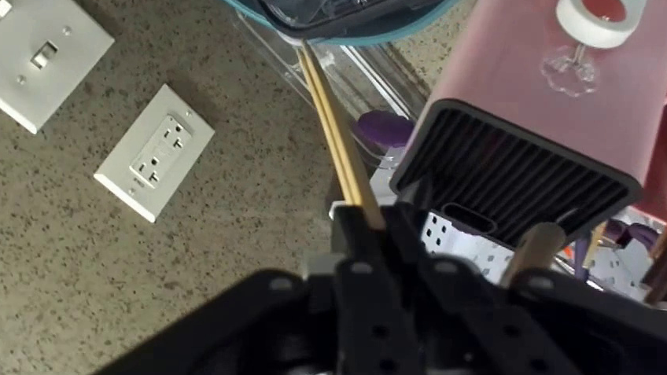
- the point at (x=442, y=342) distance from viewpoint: 4.6 in
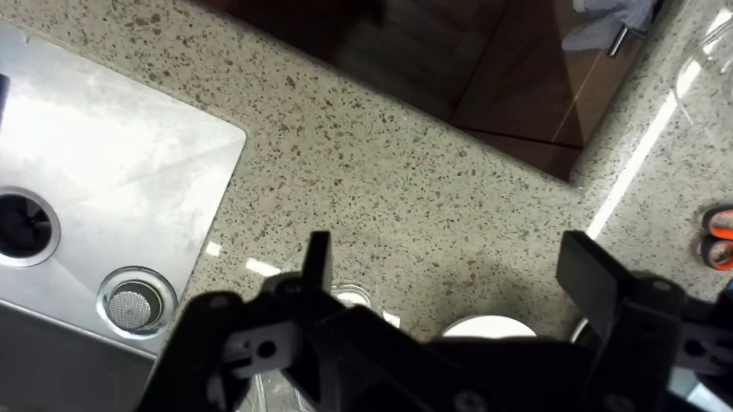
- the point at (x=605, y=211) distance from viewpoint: 18.1 in
